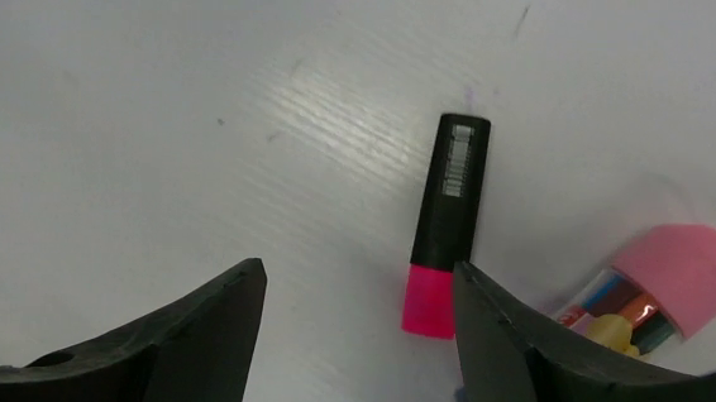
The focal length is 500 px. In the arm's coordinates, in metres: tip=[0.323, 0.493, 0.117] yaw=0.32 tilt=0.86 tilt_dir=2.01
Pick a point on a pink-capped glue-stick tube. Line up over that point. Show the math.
Pink-capped glue-stick tube: at (449, 209)
Where the gripper would land: (392, 243)
Offset right in the picture ≈ 0.028 m
Offset up in the picture ≈ 0.018 m
Picture right, in the arm's axes = (cos(yaw), sin(yaw)) = (cos(0.32), sin(0.32)) = (0.949, 0.315)
Picture up, in the arm's axes = (-sin(yaw), cos(yaw)) = (-0.315, 0.949)
Move = offset right × picture right + offset up × picture up = 0.028 × (0.949, 0.315) + 0.018 × (-0.315, 0.949) = (0.021, 0.026) m
New position = tip + move = (0.323, 0.493) + (0.021, 0.026) = (0.344, 0.519) m
Length of the move = √(0.021² + 0.026²) = 0.033 m
Lined up to begin with (within 0.02 m)? 0.033 ≥ 0.02, so no
